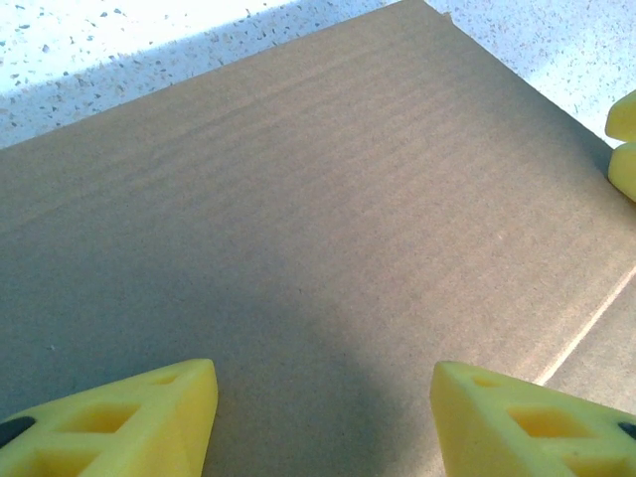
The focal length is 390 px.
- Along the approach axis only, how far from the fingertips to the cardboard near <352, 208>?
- About 0.053 metres along the axis.
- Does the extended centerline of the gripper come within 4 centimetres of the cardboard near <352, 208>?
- yes
